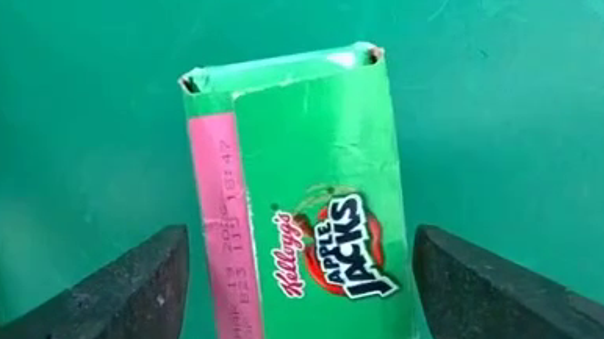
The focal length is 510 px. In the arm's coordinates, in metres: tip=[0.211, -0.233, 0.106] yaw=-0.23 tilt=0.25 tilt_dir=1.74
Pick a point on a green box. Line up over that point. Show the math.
Green box: pixel (291, 116)
Spot straight below the gripper: (303, 245)
Gap right in the picture ≈ -0.002 m
Gap up in the picture ≈ 0.028 m
Picture right, in the arm's axes = (cos(yaw), sin(yaw)) = (cos(-0.23), sin(-0.23)) = (0.974, -0.228)
Picture up, in the arm's axes = (-sin(yaw), cos(yaw)) = (0.228, 0.974)
Move = gap right · picture right + gap up · picture up = -0.002 · (0.974, -0.228) + 0.028 · (0.228, 0.974) = (0.004, 0.028) m
New position = tip + move = (0.211, -0.233) + (0.004, 0.028) = (0.215, -0.205) m
Distance to move = √(0.004² + 0.028²) = 0.028 m
Lined up already (within 0.02 m)? 0.028 ≥ 0.02, so no
